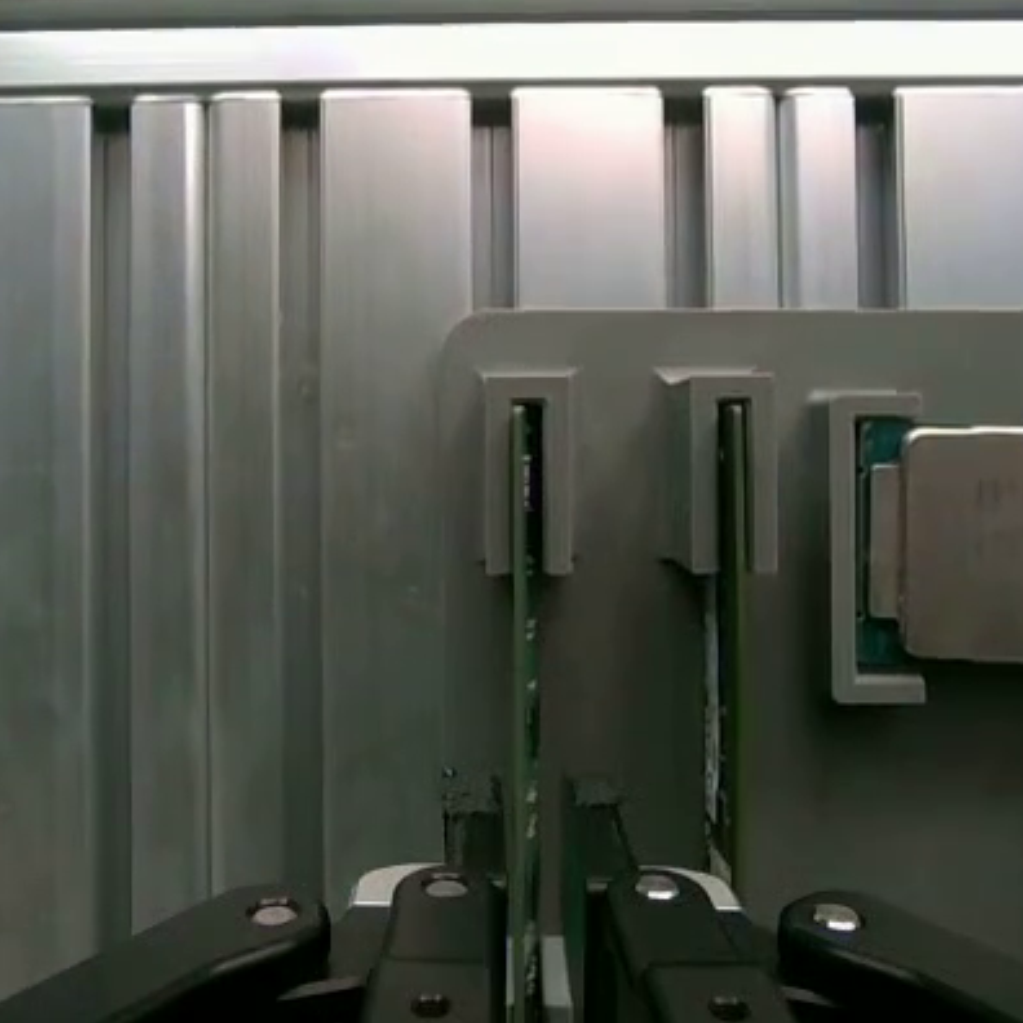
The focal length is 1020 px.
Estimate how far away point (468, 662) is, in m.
0.204
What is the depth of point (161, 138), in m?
0.211
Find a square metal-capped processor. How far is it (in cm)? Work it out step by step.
Position in the image: (1003, 502)
Endpoints: (1003, 430), (1003, 662)
Size in pixels = 662 - 430 = 232 px
True size ≈ 4.3 cm
Depth = focal length × true size / size in pixels = 1020 × 4.3 / 232 = 18.9 cm
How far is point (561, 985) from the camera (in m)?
0.183
